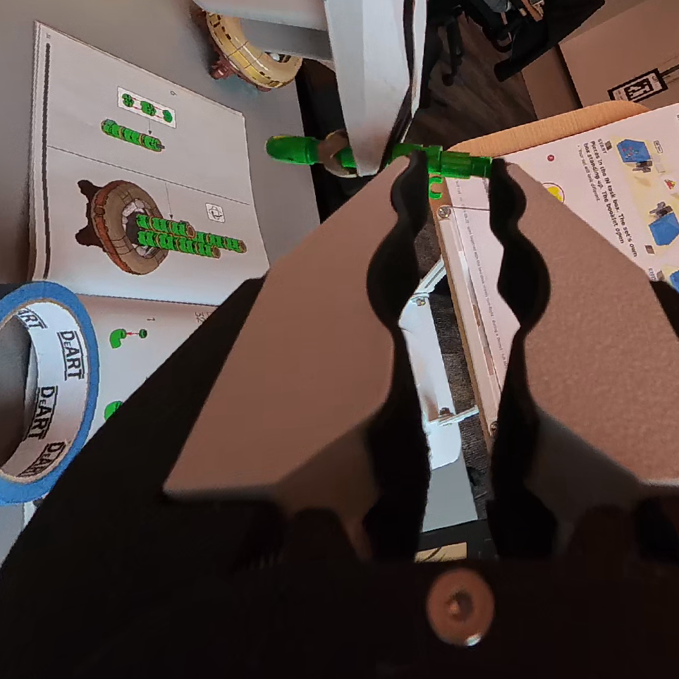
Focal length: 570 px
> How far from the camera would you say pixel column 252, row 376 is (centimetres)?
8.5 cm
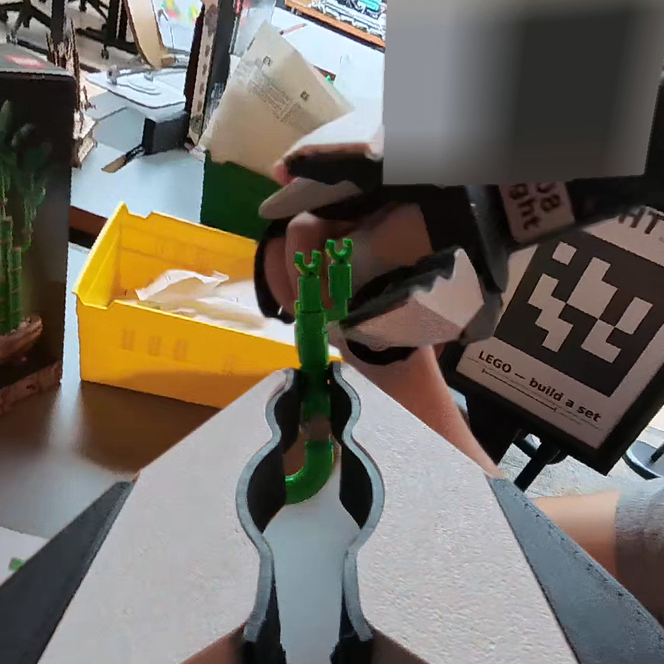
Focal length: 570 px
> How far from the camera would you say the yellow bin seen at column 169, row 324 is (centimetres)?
50.9 cm
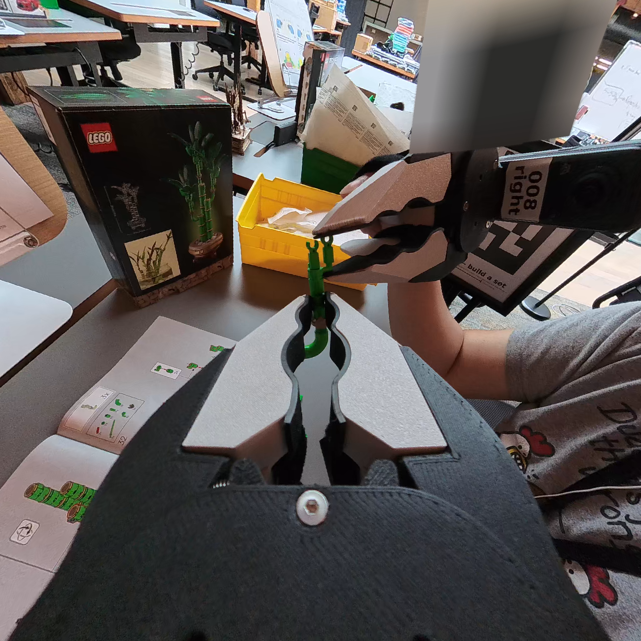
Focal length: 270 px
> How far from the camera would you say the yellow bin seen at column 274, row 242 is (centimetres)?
50.3 cm
